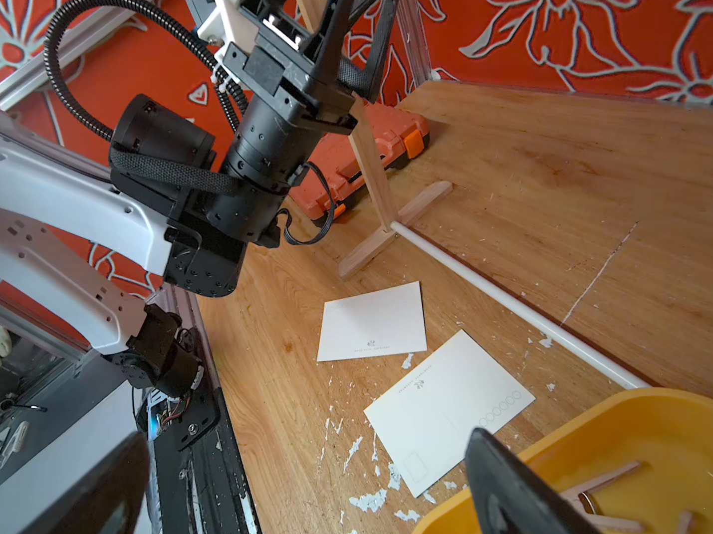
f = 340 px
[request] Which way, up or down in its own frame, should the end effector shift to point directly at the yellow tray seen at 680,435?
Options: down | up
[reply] down
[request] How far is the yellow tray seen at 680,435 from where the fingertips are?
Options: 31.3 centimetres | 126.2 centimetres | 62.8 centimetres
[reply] 31.3 centimetres
